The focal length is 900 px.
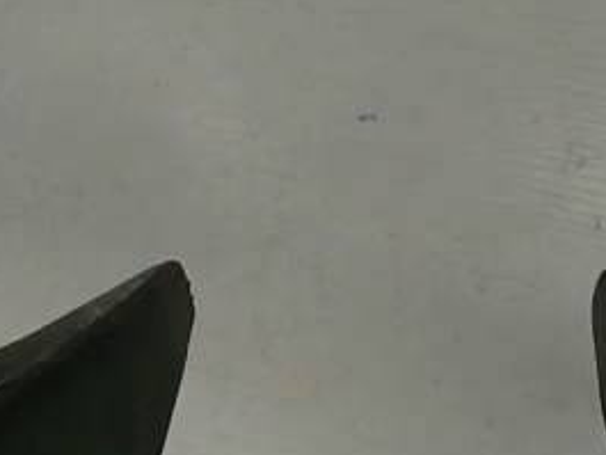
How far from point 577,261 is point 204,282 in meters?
0.151

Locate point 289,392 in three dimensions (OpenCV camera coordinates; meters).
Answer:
(-0.004, 0.064, 0.356)

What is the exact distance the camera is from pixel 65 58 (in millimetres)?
407

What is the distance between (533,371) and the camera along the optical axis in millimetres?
314

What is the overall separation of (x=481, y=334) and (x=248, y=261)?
0.326 ft

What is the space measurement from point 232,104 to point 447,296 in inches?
4.67

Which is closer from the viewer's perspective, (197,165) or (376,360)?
(376,360)

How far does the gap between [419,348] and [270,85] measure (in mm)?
120

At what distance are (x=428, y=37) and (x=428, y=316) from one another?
0.344 ft

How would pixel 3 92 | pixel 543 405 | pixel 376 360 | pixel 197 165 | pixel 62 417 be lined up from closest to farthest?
pixel 62 417 < pixel 543 405 < pixel 376 360 < pixel 197 165 < pixel 3 92

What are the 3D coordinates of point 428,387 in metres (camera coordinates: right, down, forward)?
(0.047, 0.059, 0.331)

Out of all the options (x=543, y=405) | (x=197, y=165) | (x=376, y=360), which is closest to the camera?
(x=543, y=405)

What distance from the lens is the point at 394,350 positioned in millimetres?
337

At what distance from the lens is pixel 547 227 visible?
31.3cm

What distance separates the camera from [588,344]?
30.6cm

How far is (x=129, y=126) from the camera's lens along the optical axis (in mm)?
392

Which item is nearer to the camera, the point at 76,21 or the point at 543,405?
the point at 543,405

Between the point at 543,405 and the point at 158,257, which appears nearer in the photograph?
the point at 543,405

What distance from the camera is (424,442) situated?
33.1 centimetres

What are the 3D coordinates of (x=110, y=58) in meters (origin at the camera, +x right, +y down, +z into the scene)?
(-0.081, -0.073, 0.397)

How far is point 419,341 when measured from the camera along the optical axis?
0.333 meters

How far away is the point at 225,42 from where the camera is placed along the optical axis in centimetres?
37.2

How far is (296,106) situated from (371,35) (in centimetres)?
4.1
